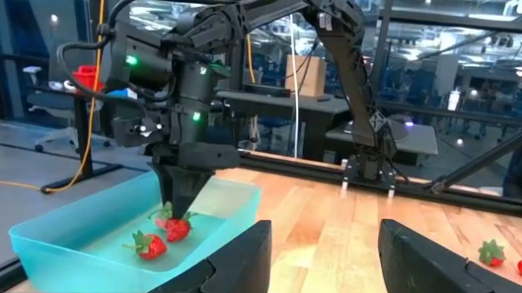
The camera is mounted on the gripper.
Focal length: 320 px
gripper advance needed to reach the container near (76, 260): 16.0 cm
pre-approach gripper alignment for the red strawberry near (149, 247): Left by 19.8 cm, then down by 15.9 cm
left or right from the fingertips to the container near (76, 260): Left
